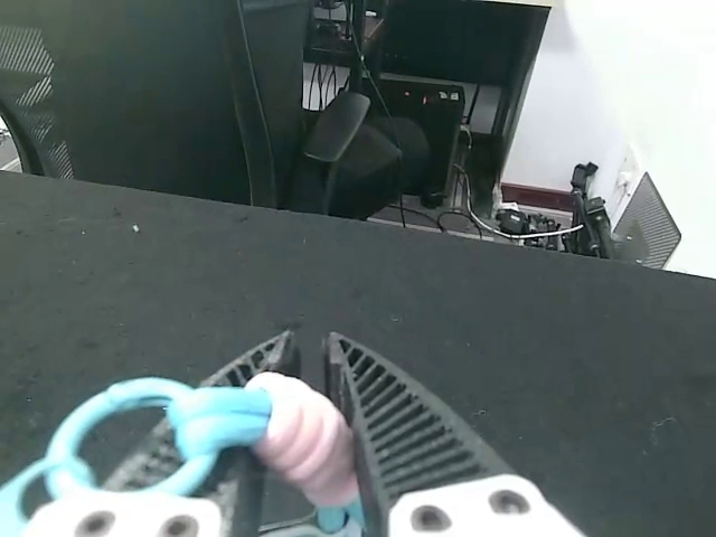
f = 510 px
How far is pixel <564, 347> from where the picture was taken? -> 292 mm
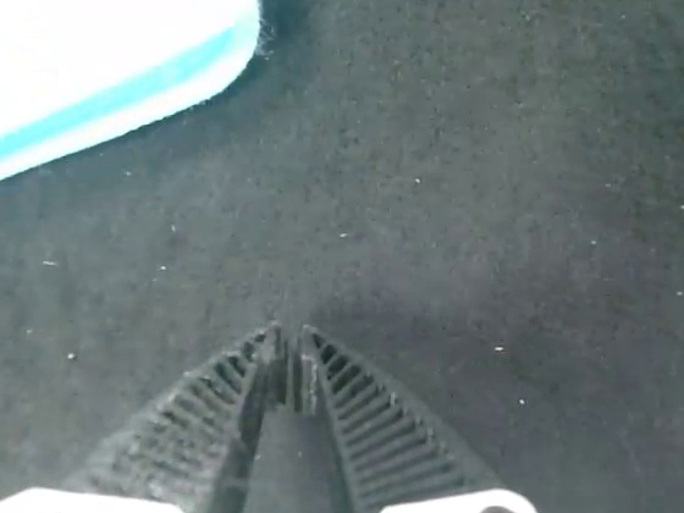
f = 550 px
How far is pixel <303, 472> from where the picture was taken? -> 130 mm
